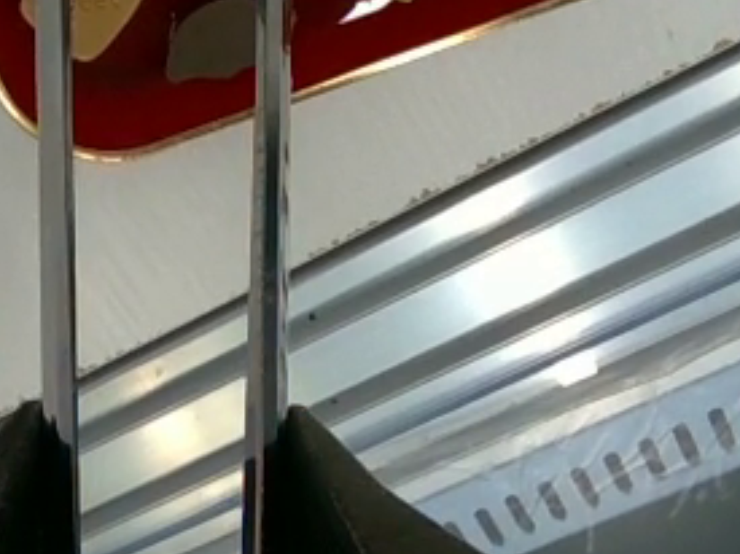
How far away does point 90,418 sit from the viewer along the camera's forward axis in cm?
31.4

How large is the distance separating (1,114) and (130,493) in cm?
13.0

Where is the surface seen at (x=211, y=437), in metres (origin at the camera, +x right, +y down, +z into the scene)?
(-0.049, 0.049, 0.322)

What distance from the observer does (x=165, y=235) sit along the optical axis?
288 mm

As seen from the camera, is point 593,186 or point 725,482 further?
point 725,482

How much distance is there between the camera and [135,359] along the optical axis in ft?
1.003

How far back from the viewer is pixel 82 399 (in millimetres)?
310

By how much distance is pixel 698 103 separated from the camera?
0.956 feet

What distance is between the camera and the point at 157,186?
281 millimetres

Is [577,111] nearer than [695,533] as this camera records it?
Yes

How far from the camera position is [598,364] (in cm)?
32.6

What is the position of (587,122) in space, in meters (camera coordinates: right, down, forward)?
(0.056, -0.040, 0.292)

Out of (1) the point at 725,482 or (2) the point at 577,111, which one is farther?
(1) the point at 725,482

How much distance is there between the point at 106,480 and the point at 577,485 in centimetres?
14.9

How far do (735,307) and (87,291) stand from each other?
185 mm

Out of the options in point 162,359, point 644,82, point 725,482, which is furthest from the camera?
point 725,482

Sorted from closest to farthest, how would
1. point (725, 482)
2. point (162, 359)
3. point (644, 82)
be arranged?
point (644, 82), point (162, 359), point (725, 482)

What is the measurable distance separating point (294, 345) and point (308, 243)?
0.108ft

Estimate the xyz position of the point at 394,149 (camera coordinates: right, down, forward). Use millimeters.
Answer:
(6, -34, 286)

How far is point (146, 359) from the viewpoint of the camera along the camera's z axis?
12.06 inches

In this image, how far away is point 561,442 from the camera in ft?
1.108

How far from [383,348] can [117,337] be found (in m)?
0.078

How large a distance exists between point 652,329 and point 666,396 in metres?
0.025
